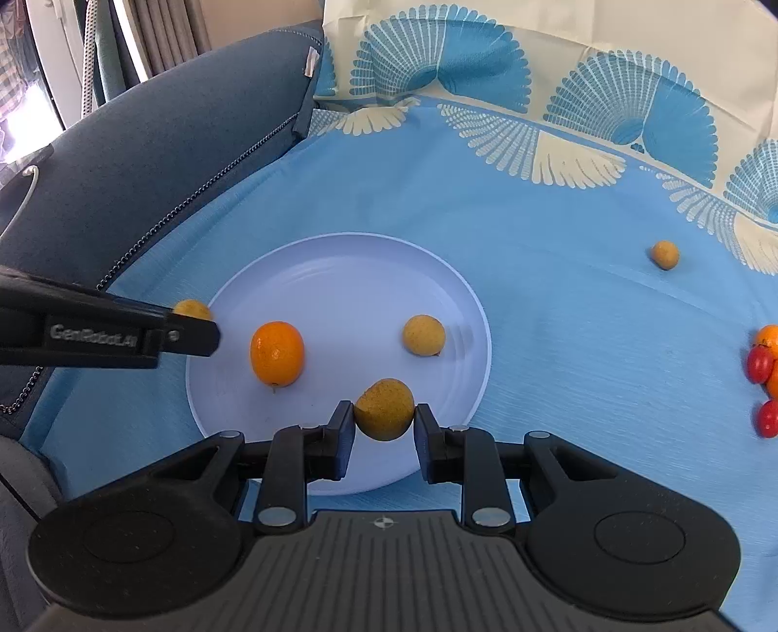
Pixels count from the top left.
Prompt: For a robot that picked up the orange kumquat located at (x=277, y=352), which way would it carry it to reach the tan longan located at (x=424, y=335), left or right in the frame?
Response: right

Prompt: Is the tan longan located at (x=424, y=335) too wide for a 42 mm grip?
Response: nope

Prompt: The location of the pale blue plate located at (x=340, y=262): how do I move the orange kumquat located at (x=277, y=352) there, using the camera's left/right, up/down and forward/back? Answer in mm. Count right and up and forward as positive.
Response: (28, 65, 68)

